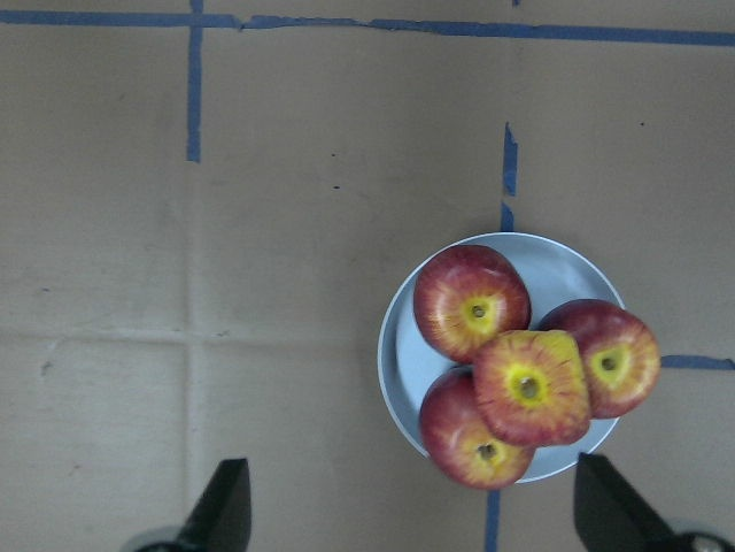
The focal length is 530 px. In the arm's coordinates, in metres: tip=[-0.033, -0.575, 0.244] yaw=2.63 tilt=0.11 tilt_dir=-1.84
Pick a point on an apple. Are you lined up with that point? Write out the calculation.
Apple: pixel (618, 347)
Going straight down, the gripper lands at: (397, 355)
Gap right in the picture: about 0.136 m
Gap up in the picture: about 0.012 m
Picture right, in the arm's axes = (cos(yaw), sin(yaw)) = (cos(2.63), sin(2.63)) = (-0.872, 0.490)
Picture up, in the arm's axes = (-sin(yaw), cos(yaw)) = (-0.490, -0.872)
Move = gap right * picture right + gap up * picture up = 0.136 * (-0.872, 0.490) + 0.012 * (-0.490, -0.872) = (-0.124, 0.056) m
New position = tip + move = (-0.033, -0.575) + (-0.124, 0.056) = (-0.157, -0.519) m
Length of the move = sqrt((-0.124)^2 + 0.056^2) = 0.136 m
Lined up (within 0.02 m)? 0.136 >= 0.02, so no
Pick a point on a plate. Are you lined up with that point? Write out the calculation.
Plate: pixel (557, 275)
Going straight down, the gripper lands at: (397, 355)
Gap right in the picture: about 0.117 m
Gap up in the picture: about 0.057 m
Picture right, in the arm's axes = (cos(yaw), sin(yaw)) = (cos(2.63), sin(2.63)) = (-0.872, 0.490)
Picture up, in the arm's axes = (-sin(yaw), cos(yaw)) = (-0.490, -0.872)
Move = gap right * picture right + gap up * picture up = 0.117 * (-0.872, 0.490) + 0.057 * (-0.490, -0.872) = (-0.130, 0.008) m
New position = tip + move = (-0.033, -0.575) + (-0.130, 0.008) = (-0.163, -0.567) m
Length of the move = sqrt((-0.130)^2 + 0.008^2) = 0.130 m
Lined up (within 0.02 m)? 0.130 >= 0.02, so no
